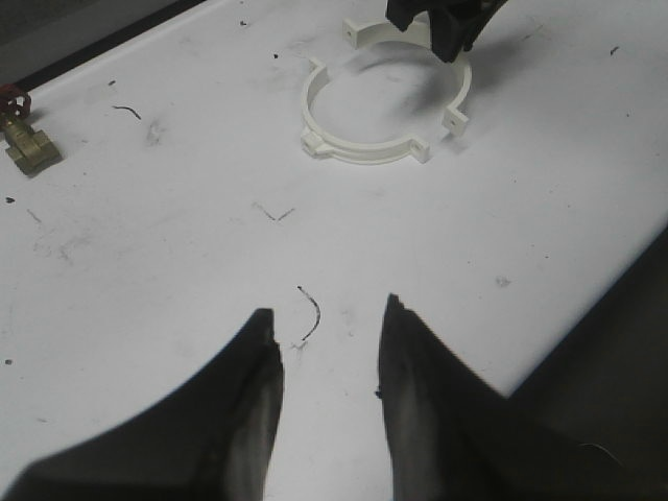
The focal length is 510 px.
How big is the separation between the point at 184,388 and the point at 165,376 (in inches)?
11.32

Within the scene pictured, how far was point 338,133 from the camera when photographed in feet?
1.497

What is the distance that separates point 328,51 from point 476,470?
0.494m

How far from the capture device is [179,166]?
442mm

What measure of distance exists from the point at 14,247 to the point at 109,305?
0.326 ft

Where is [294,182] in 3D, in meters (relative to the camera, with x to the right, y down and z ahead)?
(-0.034, -0.038, 0.429)

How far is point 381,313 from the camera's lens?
1.197ft

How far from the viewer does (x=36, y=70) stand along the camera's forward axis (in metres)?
0.498

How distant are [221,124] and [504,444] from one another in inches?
17.09

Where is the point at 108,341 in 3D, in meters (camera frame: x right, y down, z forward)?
(-0.158, 0.080, 0.360)

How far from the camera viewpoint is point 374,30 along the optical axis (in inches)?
18.18

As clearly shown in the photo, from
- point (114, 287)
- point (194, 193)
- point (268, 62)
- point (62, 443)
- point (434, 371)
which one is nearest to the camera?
point (434, 371)

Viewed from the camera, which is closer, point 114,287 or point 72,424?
point 72,424

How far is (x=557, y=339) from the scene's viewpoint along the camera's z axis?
1.153ft

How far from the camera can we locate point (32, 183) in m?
0.436

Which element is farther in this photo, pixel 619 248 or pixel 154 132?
pixel 154 132

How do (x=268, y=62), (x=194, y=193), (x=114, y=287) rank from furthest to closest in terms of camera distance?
(x=268, y=62)
(x=194, y=193)
(x=114, y=287)

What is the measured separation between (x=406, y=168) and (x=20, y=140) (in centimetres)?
32.4

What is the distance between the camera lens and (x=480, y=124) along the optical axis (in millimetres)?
458

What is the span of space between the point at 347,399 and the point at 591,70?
0.384m

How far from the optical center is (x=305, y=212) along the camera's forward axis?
1.354 ft

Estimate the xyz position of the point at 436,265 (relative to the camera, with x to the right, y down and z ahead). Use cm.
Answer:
(7.7, 2.9, 38.4)

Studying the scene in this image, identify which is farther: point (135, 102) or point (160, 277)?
point (135, 102)
